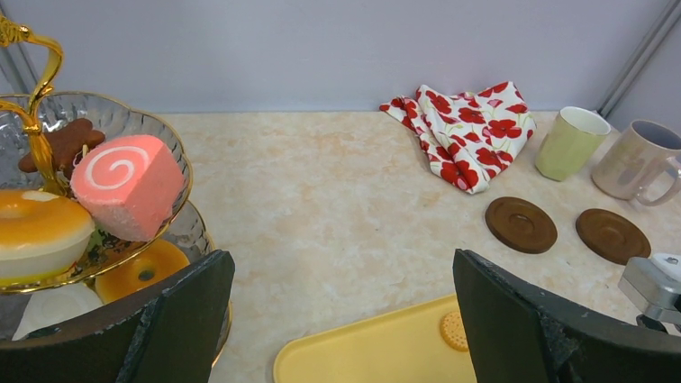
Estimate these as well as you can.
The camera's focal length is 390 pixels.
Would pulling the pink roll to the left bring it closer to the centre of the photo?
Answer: no
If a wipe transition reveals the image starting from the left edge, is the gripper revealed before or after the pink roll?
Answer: after
